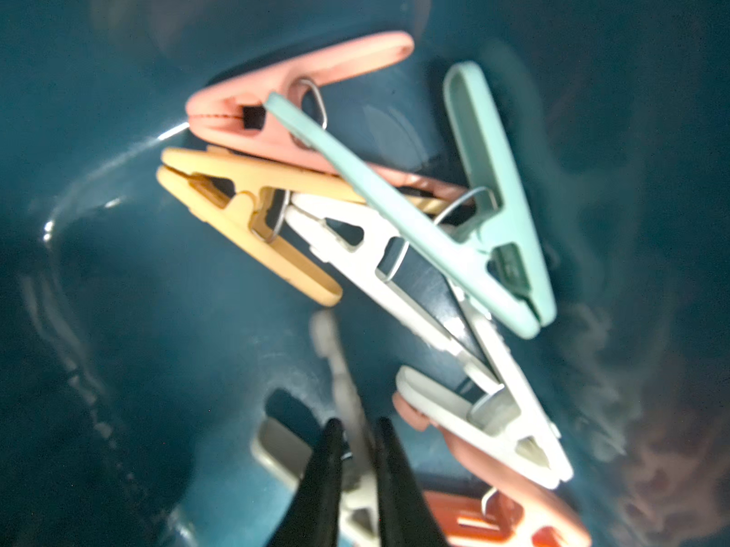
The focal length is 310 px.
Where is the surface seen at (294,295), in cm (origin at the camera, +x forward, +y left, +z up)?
(9.6, 2.2, -0.6)

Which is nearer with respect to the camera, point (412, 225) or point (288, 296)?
point (412, 225)

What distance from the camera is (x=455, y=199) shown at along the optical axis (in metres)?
0.078

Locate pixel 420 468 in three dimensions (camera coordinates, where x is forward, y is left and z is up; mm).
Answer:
(109, -19, -63)

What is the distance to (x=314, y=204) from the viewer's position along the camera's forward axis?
0.080 m

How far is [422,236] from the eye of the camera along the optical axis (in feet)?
0.220

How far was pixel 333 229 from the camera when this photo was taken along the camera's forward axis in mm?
86

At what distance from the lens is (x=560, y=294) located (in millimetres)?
77

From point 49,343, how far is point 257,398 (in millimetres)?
66

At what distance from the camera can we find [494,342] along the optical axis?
0.089m

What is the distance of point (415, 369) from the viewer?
3.98 inches

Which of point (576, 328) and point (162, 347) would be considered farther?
point (162, 347)

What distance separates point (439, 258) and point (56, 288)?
0.118m

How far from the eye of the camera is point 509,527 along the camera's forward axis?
0.332 ft

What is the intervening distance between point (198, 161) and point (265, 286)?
0.124ft
